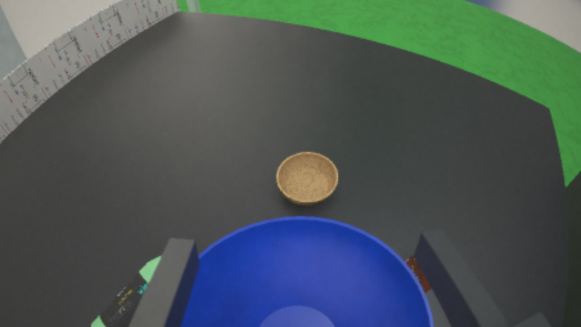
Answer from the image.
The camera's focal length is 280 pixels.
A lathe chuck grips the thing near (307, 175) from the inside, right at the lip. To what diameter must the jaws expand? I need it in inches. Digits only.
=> 2.6
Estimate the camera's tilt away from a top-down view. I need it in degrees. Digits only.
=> 39
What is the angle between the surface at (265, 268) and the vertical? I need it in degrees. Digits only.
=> 45
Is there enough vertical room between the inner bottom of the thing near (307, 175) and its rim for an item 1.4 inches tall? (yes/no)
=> No.
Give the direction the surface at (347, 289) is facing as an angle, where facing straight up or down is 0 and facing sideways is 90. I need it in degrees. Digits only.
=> 43
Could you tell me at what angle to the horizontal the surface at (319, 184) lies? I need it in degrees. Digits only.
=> 0
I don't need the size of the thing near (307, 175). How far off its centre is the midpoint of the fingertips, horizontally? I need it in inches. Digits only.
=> 5.8
